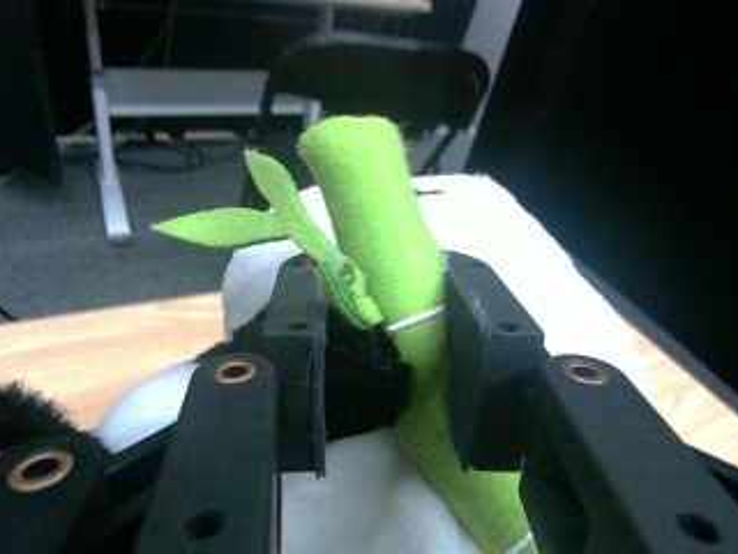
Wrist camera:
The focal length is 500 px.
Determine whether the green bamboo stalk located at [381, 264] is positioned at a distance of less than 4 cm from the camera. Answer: no
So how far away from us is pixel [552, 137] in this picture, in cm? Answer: 150.0 cm
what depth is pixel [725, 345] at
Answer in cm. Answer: 104.8 cm
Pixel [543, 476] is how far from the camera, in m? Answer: 0.075 m
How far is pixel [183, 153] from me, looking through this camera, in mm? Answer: 1896 mm
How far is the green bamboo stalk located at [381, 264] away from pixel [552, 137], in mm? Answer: 1554 mm
